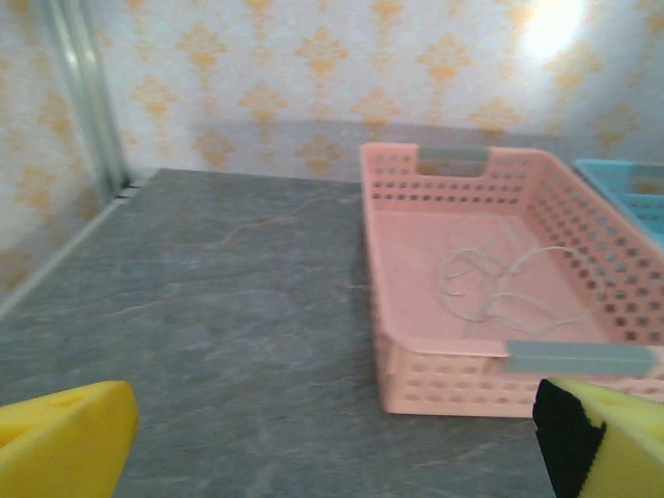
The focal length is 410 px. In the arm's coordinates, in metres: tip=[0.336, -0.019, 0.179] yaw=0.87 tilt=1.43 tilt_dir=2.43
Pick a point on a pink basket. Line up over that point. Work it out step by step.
Pink basket: pixel (446, 384)
Where the gripper would land: below the picture
Gap right in the picture ≈ 0.074 m
Gap up in the picture ≈ 0.097 m
Picture right, in the arm's axes = (cos(yaw), sin(yaw)) = (cos(0.87), sin(0.87)) = (0.645, 0.764)
Picture up, in the arm's axes = (-sin(yaw), cos(yaw)) = (-0.764, 0.645)
Move = gap right * picture right + gap up * picture up = 0.074 * (0.645, 0.764) + 0.097 * (-0.764, 0.645) = (-0.026, 0.119) m
New position = tip + move = (0.336, -0.019) + (-0.026, 0.119) = (0.310, 0.100) m
Length of the move = sqrt((-0.026)^2 + 0.119^2) = 0.122 m
Lined up to begin with (within 0.02 m)? 0.122 >= 0.02, so no
